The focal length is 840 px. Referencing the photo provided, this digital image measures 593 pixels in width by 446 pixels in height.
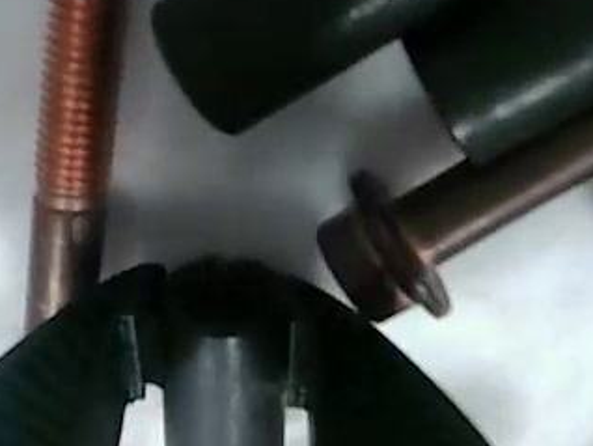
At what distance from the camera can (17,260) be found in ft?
0.438

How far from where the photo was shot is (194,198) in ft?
0.426

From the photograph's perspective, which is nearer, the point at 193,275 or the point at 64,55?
the point at 64,55

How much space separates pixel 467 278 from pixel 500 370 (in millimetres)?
20

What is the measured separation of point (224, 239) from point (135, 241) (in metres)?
0.014

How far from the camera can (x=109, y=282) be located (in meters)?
0.128

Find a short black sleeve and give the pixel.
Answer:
[226,424]

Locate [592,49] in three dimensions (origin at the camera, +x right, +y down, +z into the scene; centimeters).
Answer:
(3.5, -2.0, 10.0)

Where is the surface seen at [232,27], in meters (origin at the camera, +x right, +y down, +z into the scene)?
(-0.008, -0.024, 0.100)

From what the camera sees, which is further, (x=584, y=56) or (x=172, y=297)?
(x=172, y=297)

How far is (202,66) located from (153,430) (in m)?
0.079

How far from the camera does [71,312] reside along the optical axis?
119 millimetres

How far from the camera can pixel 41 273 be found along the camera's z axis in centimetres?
12.5

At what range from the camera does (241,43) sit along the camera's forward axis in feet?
0.331

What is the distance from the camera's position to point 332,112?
12.2 cm

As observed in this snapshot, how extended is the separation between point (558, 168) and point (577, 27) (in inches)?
0.81

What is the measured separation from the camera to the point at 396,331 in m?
0.144
